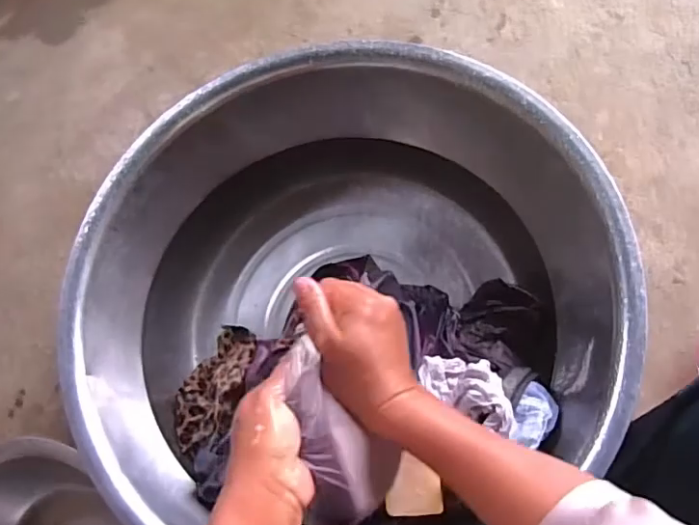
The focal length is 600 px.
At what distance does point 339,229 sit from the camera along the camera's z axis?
809 millimetres

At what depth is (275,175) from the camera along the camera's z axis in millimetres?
846

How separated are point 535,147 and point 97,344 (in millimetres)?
565

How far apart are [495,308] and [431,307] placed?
0.09m

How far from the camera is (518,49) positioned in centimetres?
90.6

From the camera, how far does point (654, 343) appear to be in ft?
2.33

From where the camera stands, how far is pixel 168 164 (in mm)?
735

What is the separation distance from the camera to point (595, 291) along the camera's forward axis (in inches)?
25.90

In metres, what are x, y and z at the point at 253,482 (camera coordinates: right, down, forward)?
(-0.064, 0.144, 0.371)

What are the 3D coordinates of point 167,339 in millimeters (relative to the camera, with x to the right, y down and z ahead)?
(-251, 103, 789)

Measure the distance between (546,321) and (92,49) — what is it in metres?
1.00

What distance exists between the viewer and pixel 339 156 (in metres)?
0.83

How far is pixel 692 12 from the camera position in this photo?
0.89m

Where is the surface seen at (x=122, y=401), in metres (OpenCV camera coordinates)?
(-0.277, 0.164, 0.670)

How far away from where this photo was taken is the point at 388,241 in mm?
789
